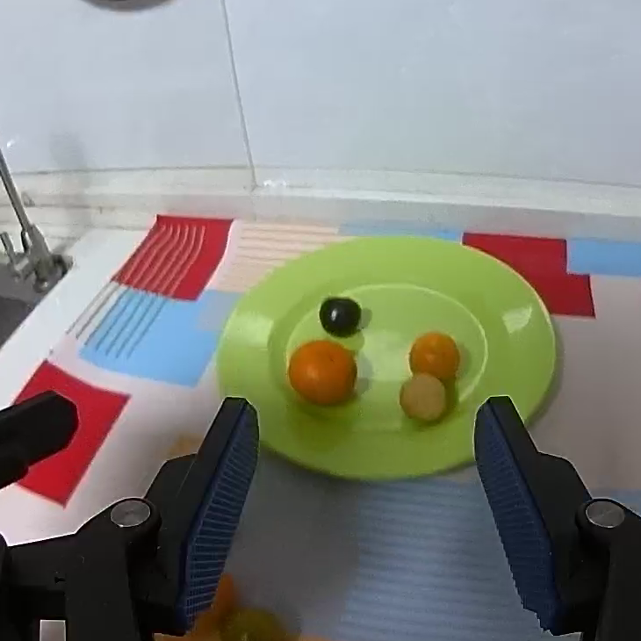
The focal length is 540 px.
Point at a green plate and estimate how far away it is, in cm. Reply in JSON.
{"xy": [503, 363], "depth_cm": 32.6}
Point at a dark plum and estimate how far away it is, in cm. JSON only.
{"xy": [339, 315], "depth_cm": 35.7}
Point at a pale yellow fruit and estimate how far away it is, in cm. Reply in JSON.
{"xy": [424, 396], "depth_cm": 29.3}
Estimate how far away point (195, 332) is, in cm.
38.8
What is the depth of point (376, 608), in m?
0.218
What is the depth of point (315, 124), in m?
0.432
